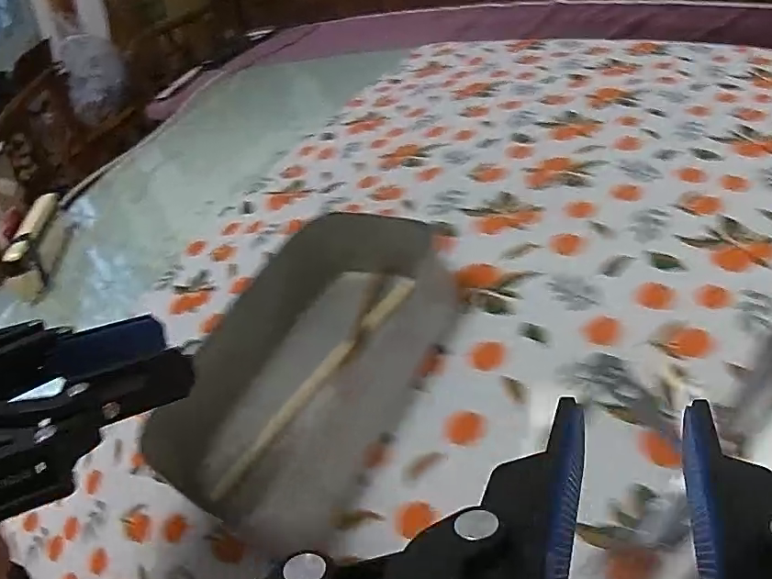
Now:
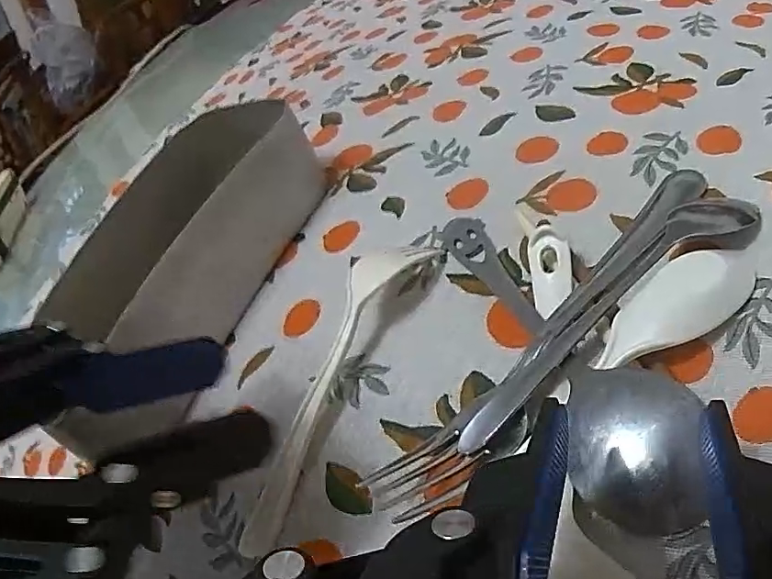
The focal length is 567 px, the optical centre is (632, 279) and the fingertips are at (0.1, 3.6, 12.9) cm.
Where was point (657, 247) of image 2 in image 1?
[764, 393]
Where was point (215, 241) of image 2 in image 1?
[385, 358]
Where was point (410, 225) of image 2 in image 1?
[554, 354]
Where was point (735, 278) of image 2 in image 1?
out of view
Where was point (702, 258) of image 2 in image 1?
out of view
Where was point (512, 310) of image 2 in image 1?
[665, 439]
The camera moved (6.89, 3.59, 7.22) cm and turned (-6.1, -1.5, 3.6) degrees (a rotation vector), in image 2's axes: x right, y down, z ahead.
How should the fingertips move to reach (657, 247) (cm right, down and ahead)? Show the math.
Same point in image 1: (764, 393)
Lens distortion: small
With the camera's turn undone = (764, 393) rotated by (6.1, 1.5, -3.6) degrees = (783, 323)
Disparity in x = 783 − 657 = 126 px
Pixels from centre = 783 − 632 = 151 px
Depth = (focal length × move right − pixels from centre × move ahead) / disparity = (567 × 6.89 − 151 × 7.22) / 126 = (3906.63 − 1090.22) / 126 = 2816.41 / 126 = 22.4 cm
Right of the camera = (x − centre x) × depth / focal length = (657 − 632) × 22.4 / 567 = 1.0 cm
Down from the camera = (y − centre y) × depth / focal length = (247 − 279) × 22.4 / 567 = -1.3 cm
Offset = (right, down, depth) − fingertips = (1.0, -1.3, 22.4) − (0.1, 3.6, 12.9) = (0.9, -4.9, 9.5) cm
If I closed now, would that point be between the fingertips? no
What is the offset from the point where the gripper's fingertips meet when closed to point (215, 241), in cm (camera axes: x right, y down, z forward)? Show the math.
Same point in image 1: (385, 358)
Lens distortion: too large to triangulate
Depth by eye ≈ 20.4 cm
Right of the camera ≈ -18.8 cm
Down from the camera ≈ -1.7 cm
Offset = (right, down, depth) − fingertips = (-18.8, -1.7, 20.4) − (0.1, 3.6, 12.9) = (-18.9, -5.3, 7.5) cm
If I closed now, would that point be between the fingertips? no
